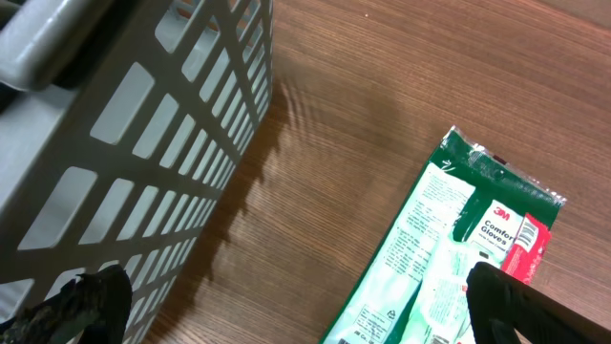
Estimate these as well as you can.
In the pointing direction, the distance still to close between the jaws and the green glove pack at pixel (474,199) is 20.3 cm.
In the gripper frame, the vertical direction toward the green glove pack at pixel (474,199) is down.
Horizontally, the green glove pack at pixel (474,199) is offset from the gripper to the right.
